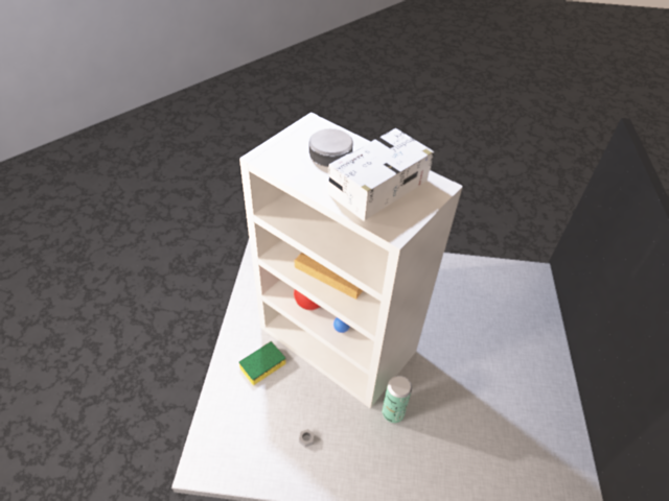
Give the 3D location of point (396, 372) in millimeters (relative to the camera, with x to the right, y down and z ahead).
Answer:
(154, 301, 1298)

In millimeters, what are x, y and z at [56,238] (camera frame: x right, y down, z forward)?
(-1353, -59, 2561)

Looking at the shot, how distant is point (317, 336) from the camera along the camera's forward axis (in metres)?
1.218

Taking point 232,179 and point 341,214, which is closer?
point 341,214

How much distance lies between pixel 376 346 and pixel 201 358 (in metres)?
1.266

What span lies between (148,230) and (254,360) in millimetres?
1556

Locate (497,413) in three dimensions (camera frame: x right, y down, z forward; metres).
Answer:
(0.390, 0.392, 1.259)

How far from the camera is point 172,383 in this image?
6.753 ft

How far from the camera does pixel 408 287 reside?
3.281ft

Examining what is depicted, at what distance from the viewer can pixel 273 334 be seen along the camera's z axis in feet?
4.510

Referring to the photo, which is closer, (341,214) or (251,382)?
(341,214)

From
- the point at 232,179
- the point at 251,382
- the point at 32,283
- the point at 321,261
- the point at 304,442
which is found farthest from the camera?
the point at 232,179

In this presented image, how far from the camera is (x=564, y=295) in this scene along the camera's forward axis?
145.4cm

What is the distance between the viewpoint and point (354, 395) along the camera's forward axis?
1269 mm

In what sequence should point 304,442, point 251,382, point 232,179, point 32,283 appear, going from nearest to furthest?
point 304,442 → point 251,382 → point 32,283 → point 232,179

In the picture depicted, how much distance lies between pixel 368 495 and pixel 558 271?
83.7 centimetres

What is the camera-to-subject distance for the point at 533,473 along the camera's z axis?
45.90 inches

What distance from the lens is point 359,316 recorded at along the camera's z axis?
1.085 meters

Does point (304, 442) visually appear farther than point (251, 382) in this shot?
No

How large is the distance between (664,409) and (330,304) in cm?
64.7

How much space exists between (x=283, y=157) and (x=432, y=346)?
0.676 m

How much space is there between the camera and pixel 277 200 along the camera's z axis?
1116 mm

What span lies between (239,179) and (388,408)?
1988 mm
